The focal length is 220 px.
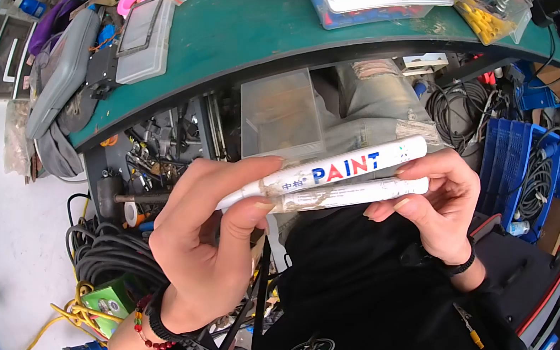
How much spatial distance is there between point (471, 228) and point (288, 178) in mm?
1042

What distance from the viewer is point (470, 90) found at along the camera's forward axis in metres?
0.71

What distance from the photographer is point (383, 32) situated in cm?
15.3

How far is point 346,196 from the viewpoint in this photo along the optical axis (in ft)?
0.43

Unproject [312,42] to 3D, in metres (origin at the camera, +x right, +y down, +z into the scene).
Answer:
(0.028, -0.114, 0.163)

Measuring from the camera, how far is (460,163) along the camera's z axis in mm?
120

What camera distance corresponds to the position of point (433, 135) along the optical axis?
1.182 feet

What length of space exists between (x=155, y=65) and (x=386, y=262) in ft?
1.15

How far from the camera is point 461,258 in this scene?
161mm

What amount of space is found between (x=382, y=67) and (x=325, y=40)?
289mm

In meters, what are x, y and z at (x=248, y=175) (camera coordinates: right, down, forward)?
(-0.017, 0.000, 0.115)

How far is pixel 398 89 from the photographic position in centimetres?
37.6

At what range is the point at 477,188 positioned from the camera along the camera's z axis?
5.03 inches

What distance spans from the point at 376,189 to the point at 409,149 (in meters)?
0.03

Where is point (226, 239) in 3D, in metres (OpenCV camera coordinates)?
(-0.032, 0.039, 0.125)

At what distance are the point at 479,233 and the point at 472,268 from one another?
1.995 feet

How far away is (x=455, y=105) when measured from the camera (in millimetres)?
847
